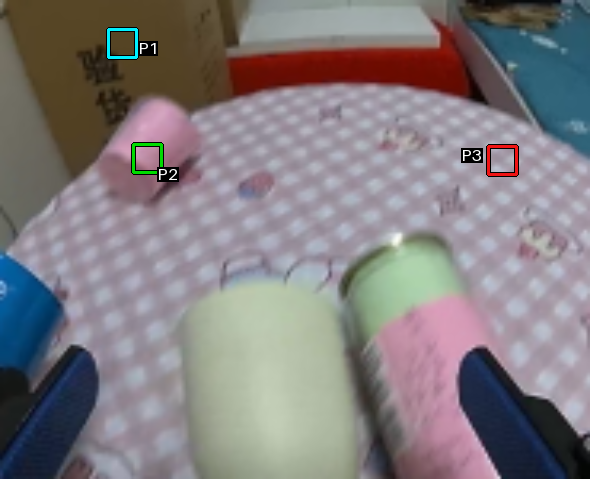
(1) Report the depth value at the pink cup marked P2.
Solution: about 13 inches
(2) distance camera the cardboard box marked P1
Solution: about 35 inches
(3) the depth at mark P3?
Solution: about 14 inches
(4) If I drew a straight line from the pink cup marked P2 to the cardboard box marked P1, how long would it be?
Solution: about 29 inches
